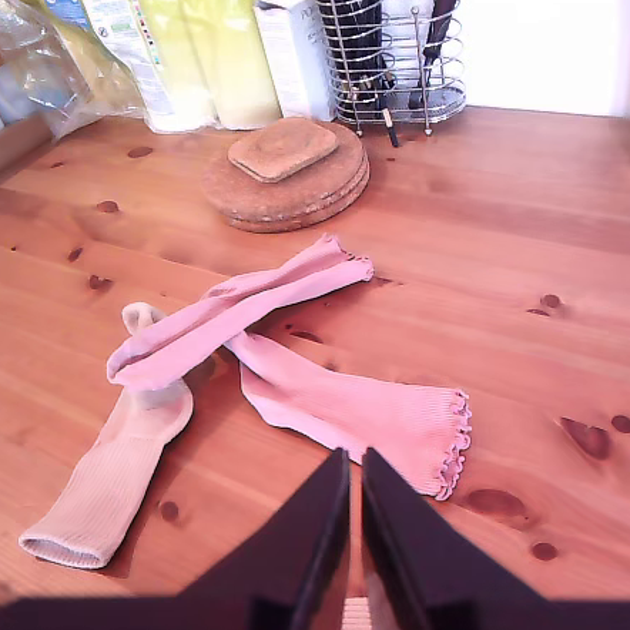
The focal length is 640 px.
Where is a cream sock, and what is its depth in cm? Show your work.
Location: (80, 535)
Edge pixels: (55, 562), (182, 381)
Size in the image = √((182 − 55)² + (562 − 381)²) = 221 px
True size ≈ 15.1 cm
Distance = focal length × true size / size in the image = 640 × 15.1 / 221 = 43.7 cm
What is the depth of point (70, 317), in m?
0.62
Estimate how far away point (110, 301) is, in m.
0.63
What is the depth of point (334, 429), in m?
0.46
